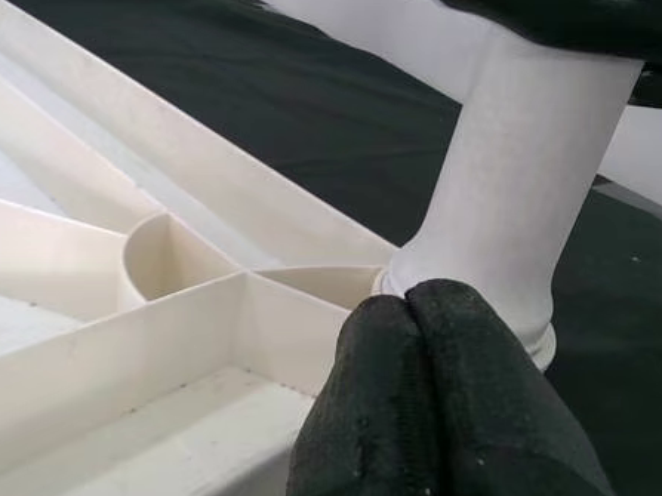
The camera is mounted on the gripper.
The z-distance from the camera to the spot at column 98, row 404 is 5.4 in.
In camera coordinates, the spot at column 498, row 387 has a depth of 2.6 in.
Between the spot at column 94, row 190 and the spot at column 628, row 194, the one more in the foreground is the spot at column 94, row 190.
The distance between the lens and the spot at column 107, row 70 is 11.2 in.
